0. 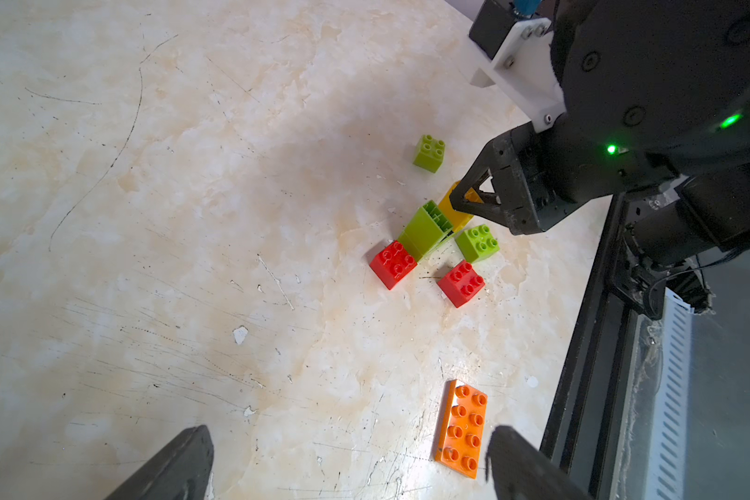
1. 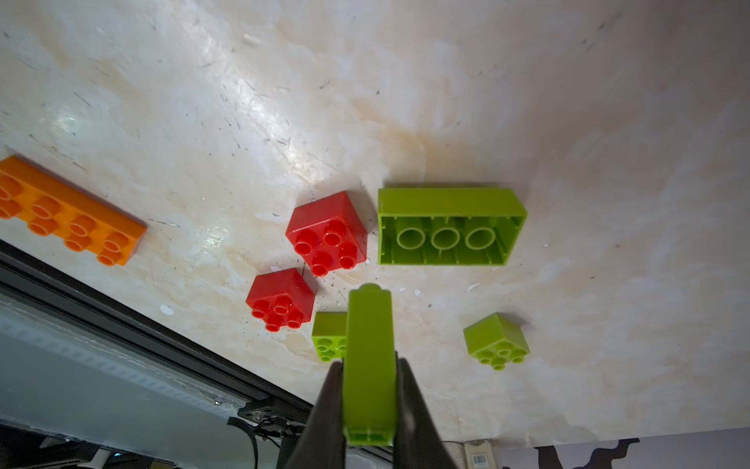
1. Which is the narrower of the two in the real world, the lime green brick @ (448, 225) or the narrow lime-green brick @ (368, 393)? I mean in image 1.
The narrow lime-green brick.
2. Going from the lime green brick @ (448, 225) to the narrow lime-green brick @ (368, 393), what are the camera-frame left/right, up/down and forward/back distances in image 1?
Left by 0.038 meters, down by 0.044 meters and back by 0.047 meters.
